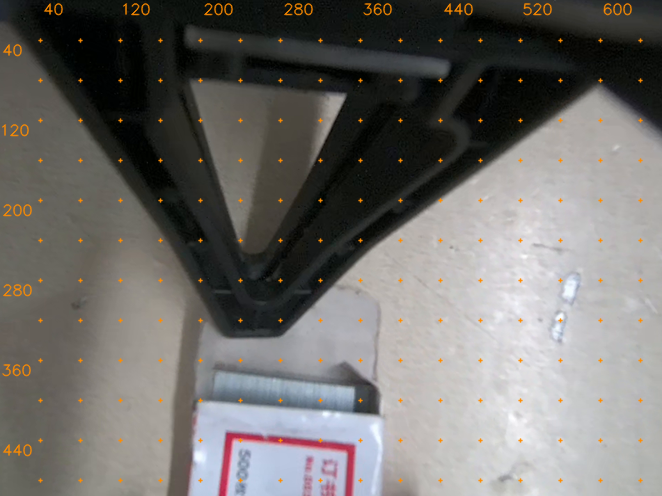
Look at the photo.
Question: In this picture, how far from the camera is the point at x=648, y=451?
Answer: 11.4 centimeters

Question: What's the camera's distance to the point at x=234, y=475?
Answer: 9.2 centimeters

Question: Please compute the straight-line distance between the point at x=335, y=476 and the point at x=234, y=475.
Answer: 2.0 centimeters

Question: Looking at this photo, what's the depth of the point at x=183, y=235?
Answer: 7.1 centimeters

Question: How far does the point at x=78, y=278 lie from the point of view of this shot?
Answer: 10.9 centimeters

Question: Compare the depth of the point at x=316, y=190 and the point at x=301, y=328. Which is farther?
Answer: the point at x=301, y=328

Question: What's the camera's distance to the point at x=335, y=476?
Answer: 9.4 centimeters

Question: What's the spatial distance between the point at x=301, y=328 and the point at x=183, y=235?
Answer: 4.8 centimeters

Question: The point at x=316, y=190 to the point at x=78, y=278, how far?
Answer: 6.4 centimeters

